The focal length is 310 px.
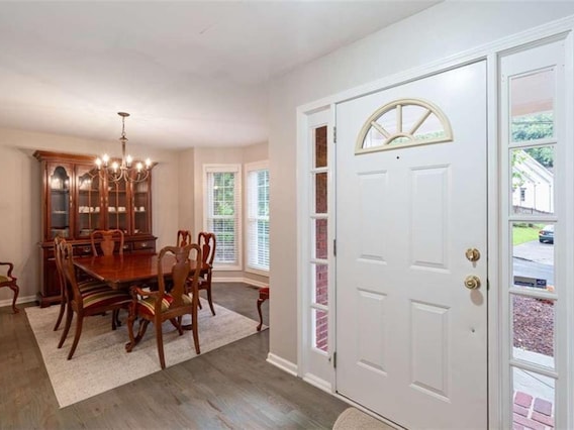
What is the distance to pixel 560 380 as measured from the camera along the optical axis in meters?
1.35

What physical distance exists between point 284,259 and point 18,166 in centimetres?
430

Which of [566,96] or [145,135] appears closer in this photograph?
[566,96]

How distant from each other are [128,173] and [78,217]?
1.07 meters

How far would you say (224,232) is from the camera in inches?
233

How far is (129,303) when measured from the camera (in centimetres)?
310

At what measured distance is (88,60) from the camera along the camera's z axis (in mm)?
2404

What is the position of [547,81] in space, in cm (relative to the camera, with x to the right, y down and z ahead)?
(120, -62, 139)

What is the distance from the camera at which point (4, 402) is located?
2.21 meters

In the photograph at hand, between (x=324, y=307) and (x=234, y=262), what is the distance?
3.77 metres

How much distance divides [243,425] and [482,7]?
2.72 m

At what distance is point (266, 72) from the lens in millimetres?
2604

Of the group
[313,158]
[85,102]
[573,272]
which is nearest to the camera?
[573,272]

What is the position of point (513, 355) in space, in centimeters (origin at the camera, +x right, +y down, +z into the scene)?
(112, 69, 149)

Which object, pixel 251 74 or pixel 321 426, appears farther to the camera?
pixel 251 74

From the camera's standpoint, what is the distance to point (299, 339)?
2.46 meters

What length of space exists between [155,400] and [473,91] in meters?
2.78

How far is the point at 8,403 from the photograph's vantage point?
2.19 m

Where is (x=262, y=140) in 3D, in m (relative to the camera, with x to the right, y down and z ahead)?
(-0.41, -1.26, 5.30)

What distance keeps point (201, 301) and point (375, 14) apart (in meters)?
4.19

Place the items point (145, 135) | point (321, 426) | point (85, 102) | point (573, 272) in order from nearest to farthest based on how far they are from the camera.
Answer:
point (573, 272) < point (321, 426) < point (85, 102) < point (145, 135)

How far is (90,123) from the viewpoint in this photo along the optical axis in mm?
4104

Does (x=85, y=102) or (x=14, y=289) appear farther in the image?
(x=14, y=289)
